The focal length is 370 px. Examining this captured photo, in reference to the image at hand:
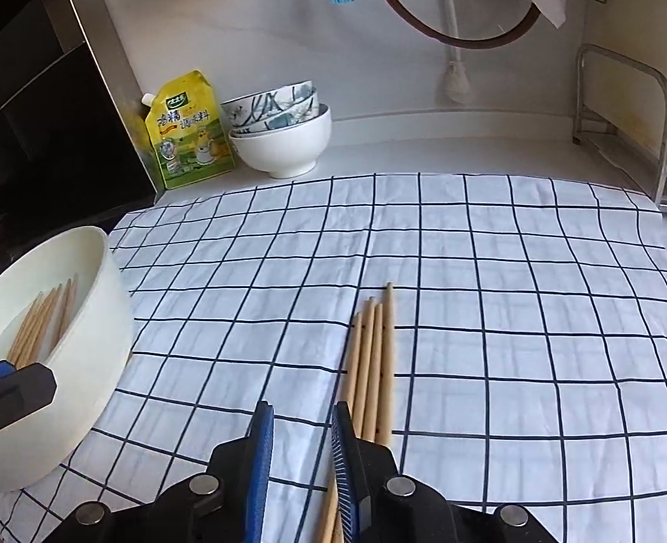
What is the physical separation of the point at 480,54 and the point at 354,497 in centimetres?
54.6

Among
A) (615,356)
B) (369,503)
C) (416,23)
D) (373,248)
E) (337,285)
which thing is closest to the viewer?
(369,503)

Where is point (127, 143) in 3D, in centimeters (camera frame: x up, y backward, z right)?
(20.6, -47.4, -30.2)

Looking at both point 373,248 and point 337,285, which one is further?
point 373,248

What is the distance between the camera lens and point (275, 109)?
394 millimetres

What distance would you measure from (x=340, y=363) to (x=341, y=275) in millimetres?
86

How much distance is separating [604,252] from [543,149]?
242 mm

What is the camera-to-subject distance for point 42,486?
179 mm

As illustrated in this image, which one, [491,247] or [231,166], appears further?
[231,166]

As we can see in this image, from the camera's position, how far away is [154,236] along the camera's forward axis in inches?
16.72

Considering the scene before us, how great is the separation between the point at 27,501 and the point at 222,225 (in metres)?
0.343

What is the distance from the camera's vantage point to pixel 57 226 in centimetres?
57.7

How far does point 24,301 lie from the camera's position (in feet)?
1.116

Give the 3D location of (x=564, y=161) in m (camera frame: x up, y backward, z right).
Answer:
(0.163, -0.420, 0.316)

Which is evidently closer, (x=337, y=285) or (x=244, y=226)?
(x=337, y=285)

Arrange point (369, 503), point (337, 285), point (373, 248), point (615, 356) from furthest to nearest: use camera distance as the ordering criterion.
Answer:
point (373, 248) → point (337, 285) → point (615, 356) → point (369, 503)

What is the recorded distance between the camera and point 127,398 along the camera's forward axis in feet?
0.788

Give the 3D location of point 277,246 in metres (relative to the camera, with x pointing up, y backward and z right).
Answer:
(0.025, -0.352, -0.054)

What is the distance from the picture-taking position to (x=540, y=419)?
6.96 inches

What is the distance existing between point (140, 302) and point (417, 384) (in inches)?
10.83

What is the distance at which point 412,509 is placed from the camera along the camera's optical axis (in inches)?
2.47

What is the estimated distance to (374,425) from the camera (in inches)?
7.56

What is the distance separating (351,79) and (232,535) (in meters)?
0.540
